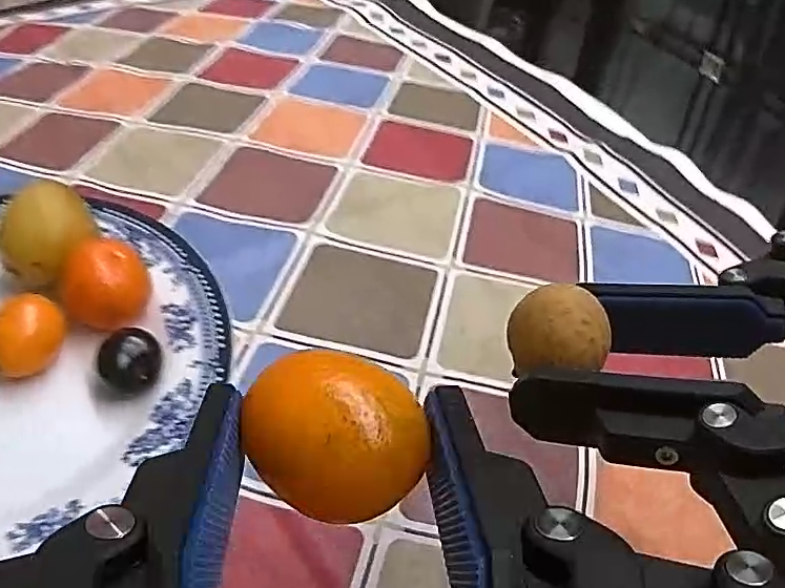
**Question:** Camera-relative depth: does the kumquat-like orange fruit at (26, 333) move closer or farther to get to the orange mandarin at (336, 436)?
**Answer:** closer

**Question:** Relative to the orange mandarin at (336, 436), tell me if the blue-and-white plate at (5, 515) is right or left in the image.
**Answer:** left

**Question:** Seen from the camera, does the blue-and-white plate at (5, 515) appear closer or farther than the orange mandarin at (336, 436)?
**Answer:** farther

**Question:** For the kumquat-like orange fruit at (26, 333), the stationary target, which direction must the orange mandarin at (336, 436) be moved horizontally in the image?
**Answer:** left

